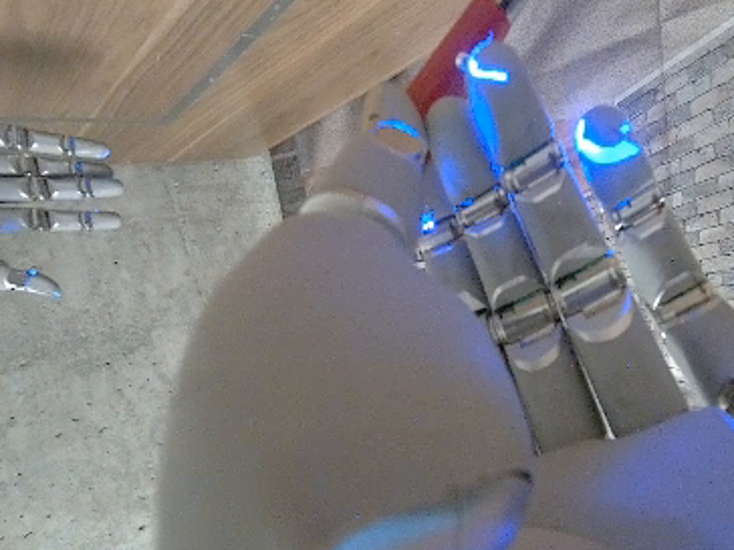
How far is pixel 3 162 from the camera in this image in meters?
0.44

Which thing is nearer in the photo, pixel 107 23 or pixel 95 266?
pixel 107 23

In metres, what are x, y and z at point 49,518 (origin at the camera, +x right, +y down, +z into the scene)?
(-0.505, 0.373, 0.819)

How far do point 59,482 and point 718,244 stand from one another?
1045 millimetres

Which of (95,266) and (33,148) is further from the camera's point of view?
(95,266)

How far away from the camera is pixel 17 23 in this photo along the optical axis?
46.6 centimetres

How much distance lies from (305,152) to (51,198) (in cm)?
55.2

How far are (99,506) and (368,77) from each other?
80.7 cm

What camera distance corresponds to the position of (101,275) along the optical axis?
3.001 feet

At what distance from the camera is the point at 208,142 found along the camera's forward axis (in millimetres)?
899

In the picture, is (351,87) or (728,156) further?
(351,87)

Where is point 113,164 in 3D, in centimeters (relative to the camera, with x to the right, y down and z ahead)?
(-43.4, -17.3, 94.0)

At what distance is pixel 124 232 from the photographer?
0.95 m

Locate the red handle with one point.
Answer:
(472, 33)

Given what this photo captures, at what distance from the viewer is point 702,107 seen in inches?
17.86

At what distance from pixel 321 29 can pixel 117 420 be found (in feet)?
2.35

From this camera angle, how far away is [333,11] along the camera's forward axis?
0.52 m

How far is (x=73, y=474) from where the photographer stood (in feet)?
2.77
